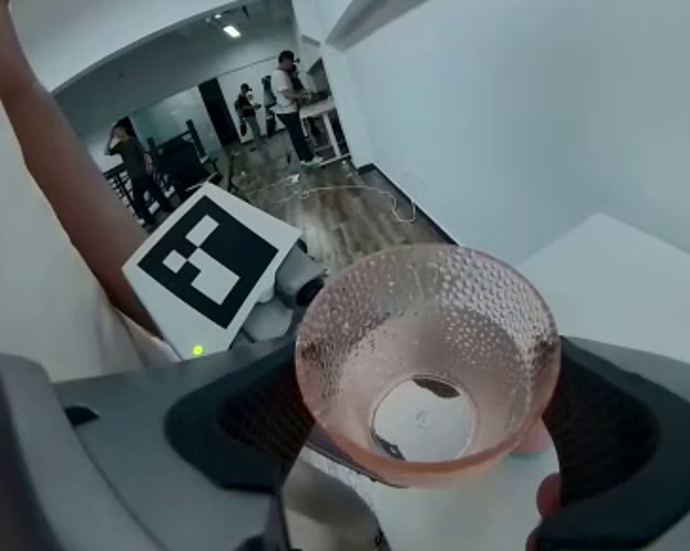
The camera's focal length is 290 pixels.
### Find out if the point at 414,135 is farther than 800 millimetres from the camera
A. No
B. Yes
B. Yes

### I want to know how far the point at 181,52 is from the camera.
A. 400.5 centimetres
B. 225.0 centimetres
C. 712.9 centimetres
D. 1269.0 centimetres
A. 400.5 centimetres

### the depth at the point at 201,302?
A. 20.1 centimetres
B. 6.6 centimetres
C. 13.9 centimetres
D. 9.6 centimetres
C. 13.9 centimetres

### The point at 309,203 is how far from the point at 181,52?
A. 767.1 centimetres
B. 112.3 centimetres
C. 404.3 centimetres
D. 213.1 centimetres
C. 404.3 centimetres

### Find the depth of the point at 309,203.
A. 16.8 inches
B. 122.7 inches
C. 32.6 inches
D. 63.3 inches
B. 122.7 inches

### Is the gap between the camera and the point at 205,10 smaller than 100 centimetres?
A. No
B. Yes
A. No

